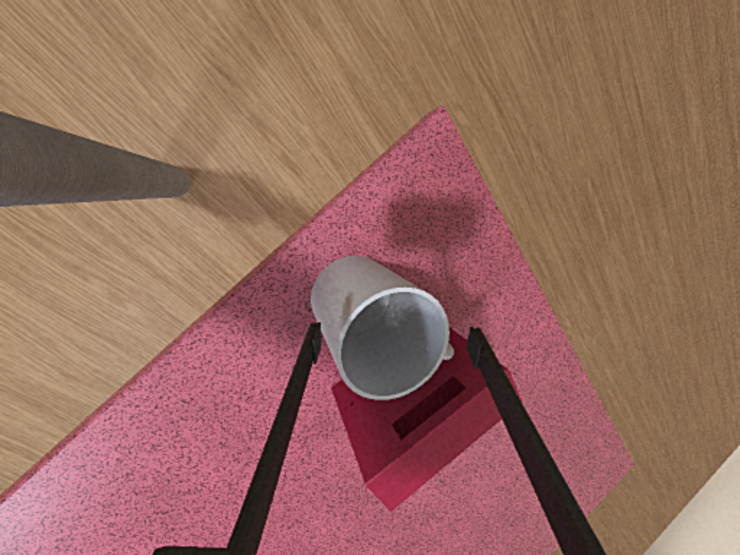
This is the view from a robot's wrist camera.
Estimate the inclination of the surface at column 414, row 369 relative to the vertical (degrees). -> 0
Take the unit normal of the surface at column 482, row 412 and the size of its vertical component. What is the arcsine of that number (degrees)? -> 90
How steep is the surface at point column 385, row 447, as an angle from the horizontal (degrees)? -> 90
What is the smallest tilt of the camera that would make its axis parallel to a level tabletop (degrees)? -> 65
